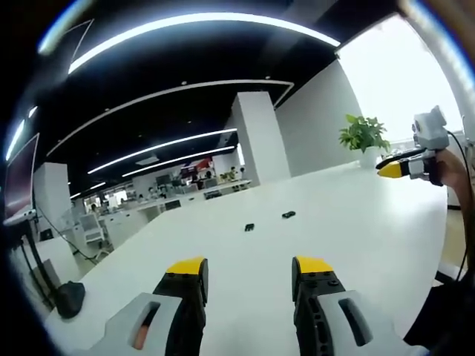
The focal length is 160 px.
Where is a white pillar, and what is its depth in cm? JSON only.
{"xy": [256, 124], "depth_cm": 276.4}
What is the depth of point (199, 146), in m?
4.926
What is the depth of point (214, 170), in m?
5.057
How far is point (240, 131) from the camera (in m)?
2.944
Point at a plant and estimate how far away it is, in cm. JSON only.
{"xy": [364, 133], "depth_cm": 69.6}
